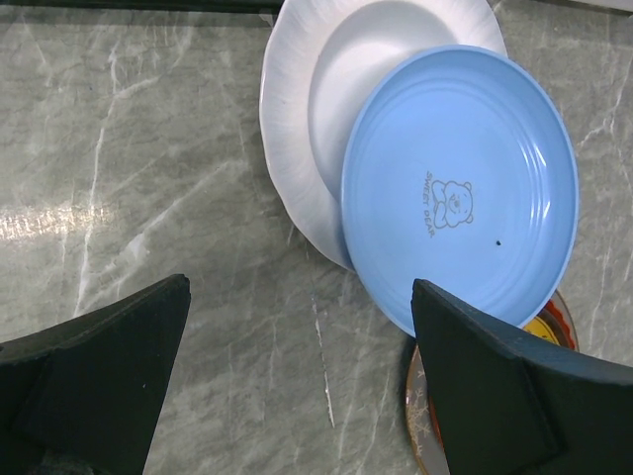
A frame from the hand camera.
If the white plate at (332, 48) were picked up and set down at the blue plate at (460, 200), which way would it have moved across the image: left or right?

Right.

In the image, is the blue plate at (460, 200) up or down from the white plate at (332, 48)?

Down.

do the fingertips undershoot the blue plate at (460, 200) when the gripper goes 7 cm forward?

Yep.

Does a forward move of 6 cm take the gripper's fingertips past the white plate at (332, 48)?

Nope.

